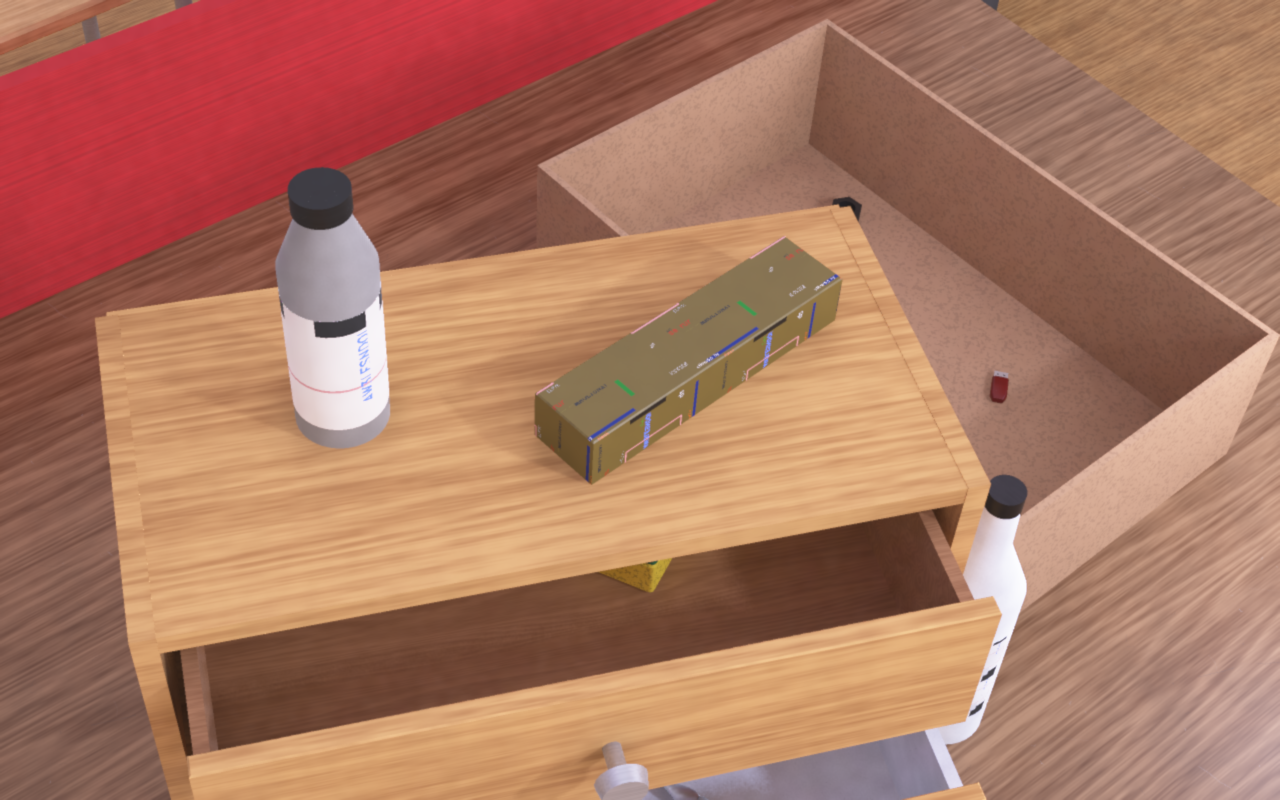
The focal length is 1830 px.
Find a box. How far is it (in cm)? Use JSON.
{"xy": [685, 359], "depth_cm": 97.2}
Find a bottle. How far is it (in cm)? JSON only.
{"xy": [332, 314], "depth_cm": 89.0}
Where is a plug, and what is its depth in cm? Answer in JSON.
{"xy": [999, 387], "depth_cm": 184.4}
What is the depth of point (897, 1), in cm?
229.6
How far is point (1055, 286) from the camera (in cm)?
188.6
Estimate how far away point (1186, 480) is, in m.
1.78
